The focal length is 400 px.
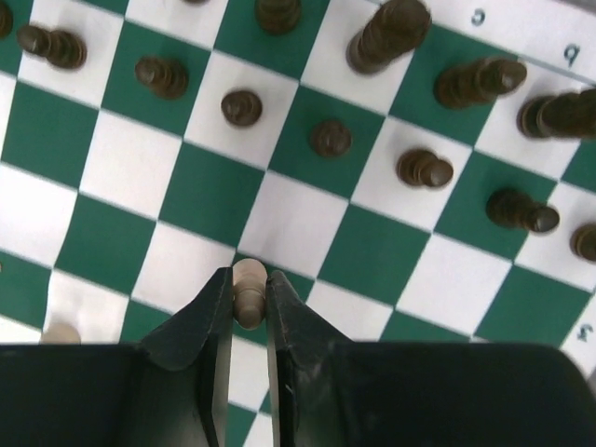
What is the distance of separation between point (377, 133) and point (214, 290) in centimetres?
9.3

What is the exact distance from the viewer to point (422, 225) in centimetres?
17.3

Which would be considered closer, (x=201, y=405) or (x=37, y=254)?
(x=201, y=405)

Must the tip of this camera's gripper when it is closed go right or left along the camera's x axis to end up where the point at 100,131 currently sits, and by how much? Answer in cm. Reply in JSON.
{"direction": "left", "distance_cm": 6.4}

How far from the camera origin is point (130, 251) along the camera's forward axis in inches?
6.76

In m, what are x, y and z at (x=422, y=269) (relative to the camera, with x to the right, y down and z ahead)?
(0.052, 0.020, 0.177)

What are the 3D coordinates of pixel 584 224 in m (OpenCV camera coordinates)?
(0.116, 0.001, 0.175)

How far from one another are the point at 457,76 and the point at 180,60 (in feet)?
0.34

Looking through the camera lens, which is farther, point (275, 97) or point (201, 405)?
point (275, 97)

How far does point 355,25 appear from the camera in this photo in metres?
0.16

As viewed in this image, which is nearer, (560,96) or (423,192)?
(560,96)

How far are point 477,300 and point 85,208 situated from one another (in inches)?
6.88

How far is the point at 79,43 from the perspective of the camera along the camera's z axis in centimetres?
14.9

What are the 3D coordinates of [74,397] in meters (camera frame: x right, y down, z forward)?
(-0.017, 0.014, 0.029)

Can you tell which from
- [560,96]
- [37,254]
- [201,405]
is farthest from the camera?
[37,254]

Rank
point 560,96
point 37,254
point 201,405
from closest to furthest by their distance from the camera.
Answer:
point 201,405
point 560,96
point 37,254

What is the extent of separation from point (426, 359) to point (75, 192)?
6.74 inches

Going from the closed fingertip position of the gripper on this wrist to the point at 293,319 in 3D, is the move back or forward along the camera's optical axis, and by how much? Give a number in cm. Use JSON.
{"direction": "back", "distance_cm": 5.5}

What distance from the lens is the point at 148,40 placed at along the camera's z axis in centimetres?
15.4

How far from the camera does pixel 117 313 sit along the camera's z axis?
0.582 ft

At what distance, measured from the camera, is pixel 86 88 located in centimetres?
15.7

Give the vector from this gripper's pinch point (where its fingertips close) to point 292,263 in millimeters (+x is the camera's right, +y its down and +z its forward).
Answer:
(16, -3, 27)

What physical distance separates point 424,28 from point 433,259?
0.10 meters

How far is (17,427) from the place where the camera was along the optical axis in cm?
2.8

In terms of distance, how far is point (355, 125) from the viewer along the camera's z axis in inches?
6.46

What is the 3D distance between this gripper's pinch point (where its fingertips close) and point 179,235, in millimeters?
43
